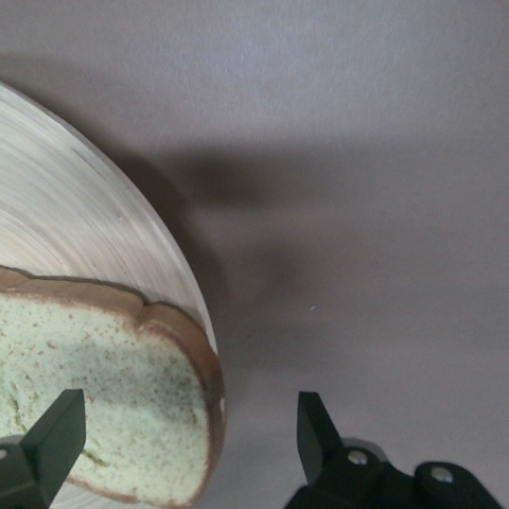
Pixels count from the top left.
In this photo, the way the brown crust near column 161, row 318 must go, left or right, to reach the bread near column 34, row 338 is left.
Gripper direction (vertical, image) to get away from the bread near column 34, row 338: down.
